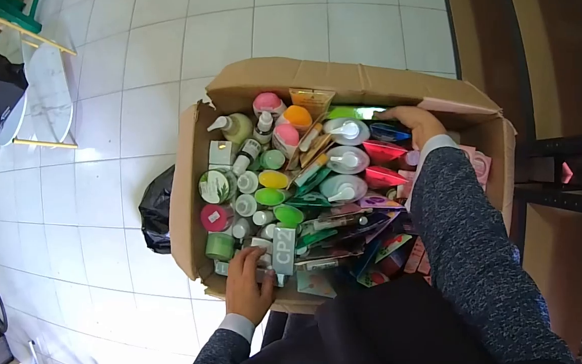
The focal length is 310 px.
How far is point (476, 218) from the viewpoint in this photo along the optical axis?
0.939 feet

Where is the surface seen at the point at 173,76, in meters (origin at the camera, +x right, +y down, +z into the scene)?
(-0.489, -0.434, 1.170)

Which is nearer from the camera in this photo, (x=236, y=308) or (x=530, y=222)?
(x=236, y=308)

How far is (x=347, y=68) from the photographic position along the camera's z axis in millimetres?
578

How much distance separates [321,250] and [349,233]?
0.212 feet

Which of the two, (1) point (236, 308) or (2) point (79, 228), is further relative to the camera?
(2) point (79, 228)

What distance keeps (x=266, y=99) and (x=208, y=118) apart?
112 millimetres

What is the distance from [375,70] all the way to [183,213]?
45.6 centimetres

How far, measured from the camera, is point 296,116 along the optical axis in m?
0.526

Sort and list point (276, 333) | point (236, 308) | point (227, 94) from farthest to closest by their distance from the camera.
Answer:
point (276, 333) > point (227, 94) > point (236, 308)

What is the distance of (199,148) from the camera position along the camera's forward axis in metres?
0.524

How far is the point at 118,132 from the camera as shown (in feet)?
3.936

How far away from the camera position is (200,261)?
1.778 feet

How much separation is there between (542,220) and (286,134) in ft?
2.358

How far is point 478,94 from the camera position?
508mm

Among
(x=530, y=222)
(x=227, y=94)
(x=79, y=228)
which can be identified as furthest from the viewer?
(x=79, y=228)

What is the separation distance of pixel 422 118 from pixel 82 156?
1.407 metres

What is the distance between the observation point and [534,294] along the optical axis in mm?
200

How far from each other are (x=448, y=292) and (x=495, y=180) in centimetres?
34.8

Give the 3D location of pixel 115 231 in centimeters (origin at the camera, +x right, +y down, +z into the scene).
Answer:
(-78.8, 21.5, 122.7)

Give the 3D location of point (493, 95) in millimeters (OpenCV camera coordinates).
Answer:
(833, -368, 1060)

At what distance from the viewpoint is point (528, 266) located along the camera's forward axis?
2.175ft
